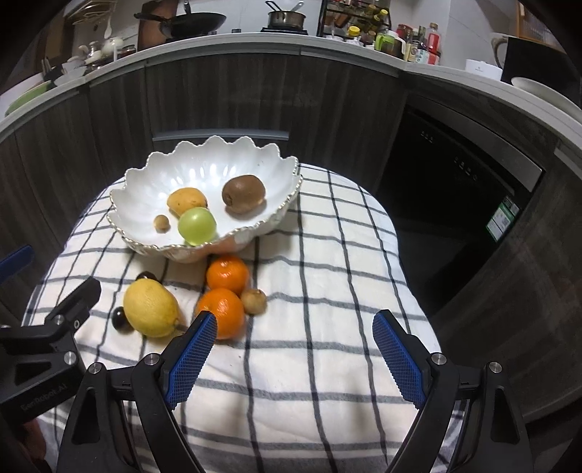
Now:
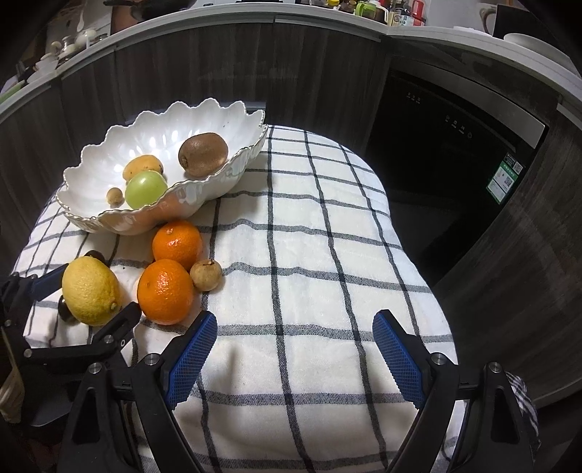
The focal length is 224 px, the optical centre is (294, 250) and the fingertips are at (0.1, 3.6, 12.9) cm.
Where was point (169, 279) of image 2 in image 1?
[228, 304]
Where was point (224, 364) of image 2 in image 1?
[267, 369]
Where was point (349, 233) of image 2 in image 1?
[364, 270]
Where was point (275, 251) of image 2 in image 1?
[306, 284]
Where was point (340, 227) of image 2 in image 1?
[357, 265]
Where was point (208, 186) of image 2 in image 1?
[257, 230]
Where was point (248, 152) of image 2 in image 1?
[289, 201]
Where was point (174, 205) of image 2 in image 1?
[230, 244]
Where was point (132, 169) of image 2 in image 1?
[179, 200]
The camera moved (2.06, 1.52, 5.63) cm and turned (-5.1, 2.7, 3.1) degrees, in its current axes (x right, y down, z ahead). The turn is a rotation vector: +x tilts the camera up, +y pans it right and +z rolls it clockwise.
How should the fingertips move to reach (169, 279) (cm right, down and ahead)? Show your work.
Same point in image 1: (228, 304)
Lens distortion: too large to triangulate
Estimated depth ≈ 13.5 cm
Right of the camera ≈ -8.5 cm
Down from the camera ≈ 2.0 cm
From the fingertips = (right, down, depth) − fingertips = (-8.5, 2.0, 13.5) − (0.1, 3.6, 12.9) = (-8.6, -1.6, 0.6) cm
Would the fingertips close on that exact spot? no
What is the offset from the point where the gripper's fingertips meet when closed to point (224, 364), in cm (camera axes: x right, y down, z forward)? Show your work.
Same point in image 1: (267, 369)
Lens distortion: too large to triangulate
Estimated depth ≈ 13.8 cm
Right of the camera ≈ -5.0 cm
Down from the camera ≈ 8.0 cm
From the fingertips = (right, down, depth) − fingertips = (-5.0, 8.0, 13.8) − (0.1, 3.6, 12.9) = (-5.1, 4.4, 0.9) cm
Would the fingertips close on that exact spot? no
